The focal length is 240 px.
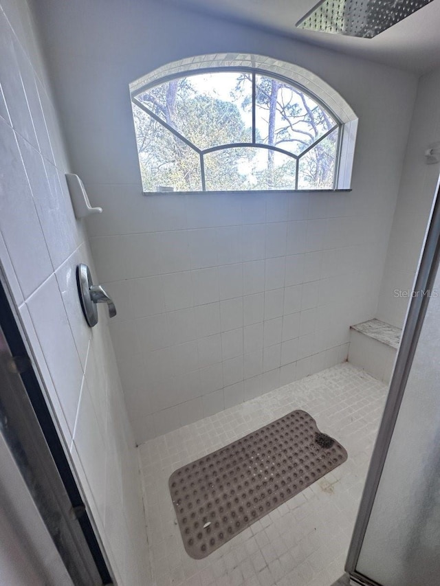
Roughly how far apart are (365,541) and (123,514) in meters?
0.83

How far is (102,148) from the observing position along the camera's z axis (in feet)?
3.37

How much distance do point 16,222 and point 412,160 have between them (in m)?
2.39

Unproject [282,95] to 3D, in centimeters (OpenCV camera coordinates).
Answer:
(38, -120, 143)

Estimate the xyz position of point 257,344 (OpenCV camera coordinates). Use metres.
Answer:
(0.27, 0.38, 1.72)

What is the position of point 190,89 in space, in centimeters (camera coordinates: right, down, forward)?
(-16, -108, 125)

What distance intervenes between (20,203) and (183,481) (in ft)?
4.93

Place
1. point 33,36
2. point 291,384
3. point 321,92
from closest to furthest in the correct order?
point 33,36, point 321,92, point 291,384

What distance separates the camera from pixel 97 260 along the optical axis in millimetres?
1149

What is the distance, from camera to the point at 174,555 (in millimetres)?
1020

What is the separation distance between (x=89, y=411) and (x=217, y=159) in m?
1.37

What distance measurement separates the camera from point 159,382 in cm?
147

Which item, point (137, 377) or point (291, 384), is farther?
point (291, 384)

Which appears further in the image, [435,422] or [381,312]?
[381,312]

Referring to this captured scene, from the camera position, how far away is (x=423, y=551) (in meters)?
0.68

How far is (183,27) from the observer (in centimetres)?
103

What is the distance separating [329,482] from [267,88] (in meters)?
2.25

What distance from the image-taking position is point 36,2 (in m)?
0.83

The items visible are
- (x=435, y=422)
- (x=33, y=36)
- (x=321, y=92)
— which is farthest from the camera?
(x=321, y=92)

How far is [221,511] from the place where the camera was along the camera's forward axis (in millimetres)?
1151

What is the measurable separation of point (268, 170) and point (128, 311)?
1.21 metres

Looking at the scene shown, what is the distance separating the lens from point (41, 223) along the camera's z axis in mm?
459

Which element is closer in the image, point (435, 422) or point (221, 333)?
point (435, 422)
